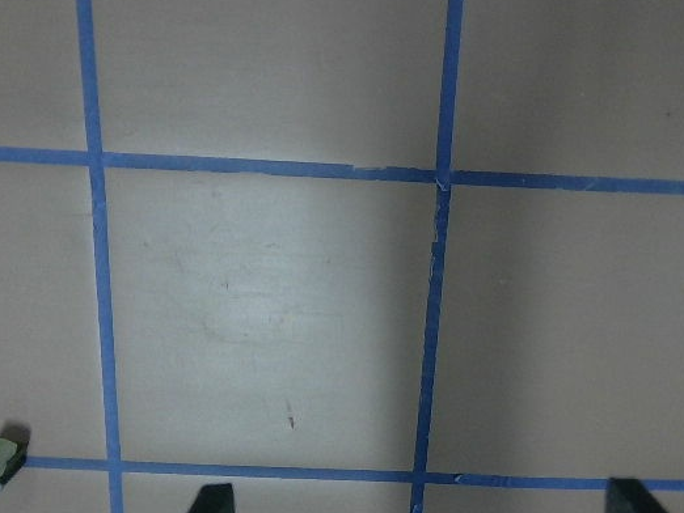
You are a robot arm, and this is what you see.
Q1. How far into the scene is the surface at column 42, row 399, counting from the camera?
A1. About 473 millimeters

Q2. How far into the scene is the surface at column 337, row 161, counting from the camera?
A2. About 423 millimeters

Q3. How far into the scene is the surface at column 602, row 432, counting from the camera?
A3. About 467 millimeters

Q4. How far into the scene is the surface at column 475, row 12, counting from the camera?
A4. About 396 millimeters

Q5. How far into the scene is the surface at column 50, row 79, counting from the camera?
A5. About 416 millimeters

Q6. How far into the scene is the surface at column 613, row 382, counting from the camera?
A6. About 456 millimeters

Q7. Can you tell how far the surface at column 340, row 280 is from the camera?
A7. About 443 millimeters

